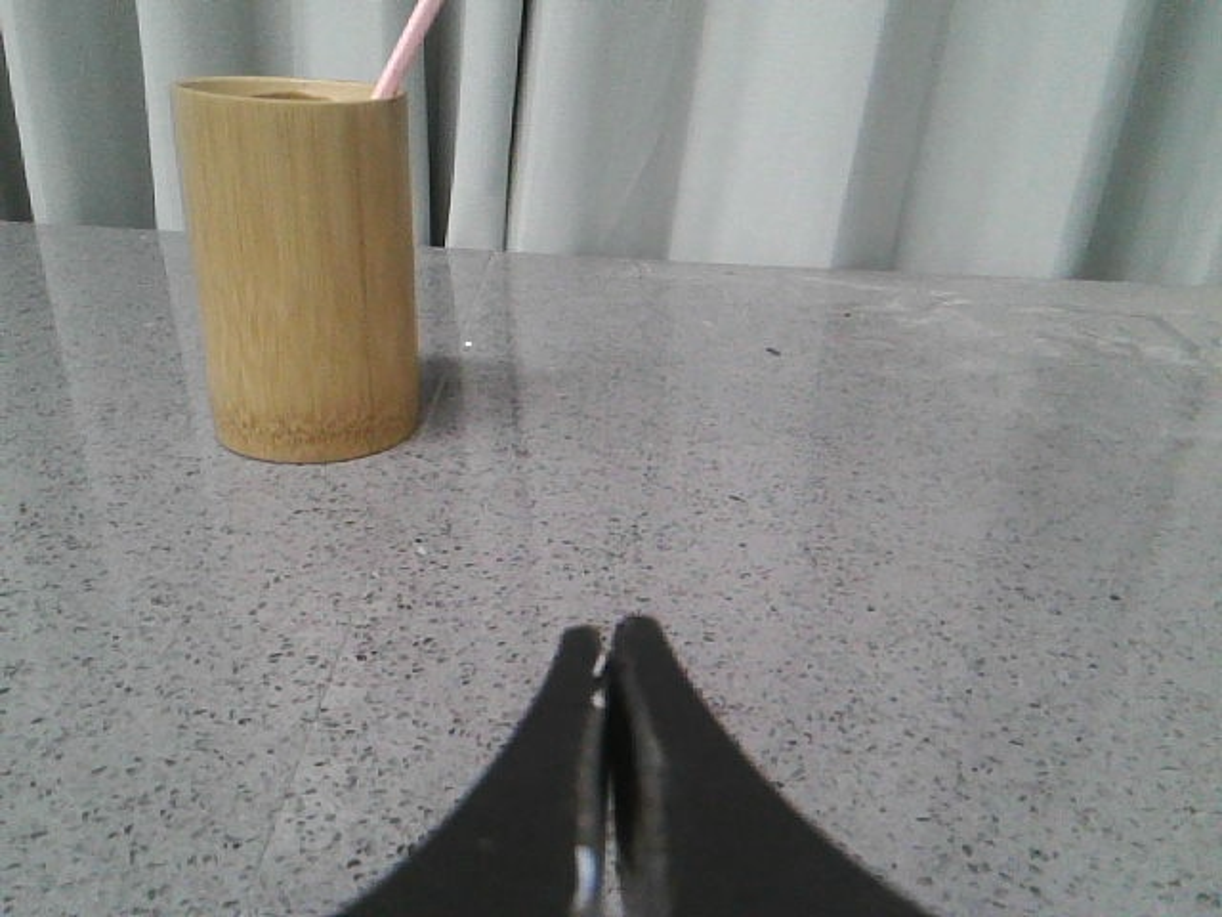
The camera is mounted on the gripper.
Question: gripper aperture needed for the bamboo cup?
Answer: 7.3 cm

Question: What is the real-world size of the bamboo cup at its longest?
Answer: 14.6 cm

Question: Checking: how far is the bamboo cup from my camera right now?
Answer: 31.3 cm

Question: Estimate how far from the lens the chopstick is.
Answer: 33.8 cm

